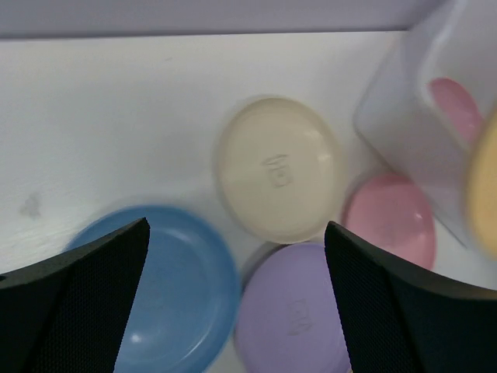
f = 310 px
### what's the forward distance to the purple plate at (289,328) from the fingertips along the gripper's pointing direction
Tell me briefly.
Still 32 mm.

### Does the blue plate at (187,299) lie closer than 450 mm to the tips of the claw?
Yes

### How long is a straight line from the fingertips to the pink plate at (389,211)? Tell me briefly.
Around 434 mm, I'd say.

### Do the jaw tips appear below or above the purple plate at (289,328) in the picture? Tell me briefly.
In the picture, the jaw tips are above the purple plate at (289,328).

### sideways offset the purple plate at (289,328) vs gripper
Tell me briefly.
Approximately 61 mm to the right.

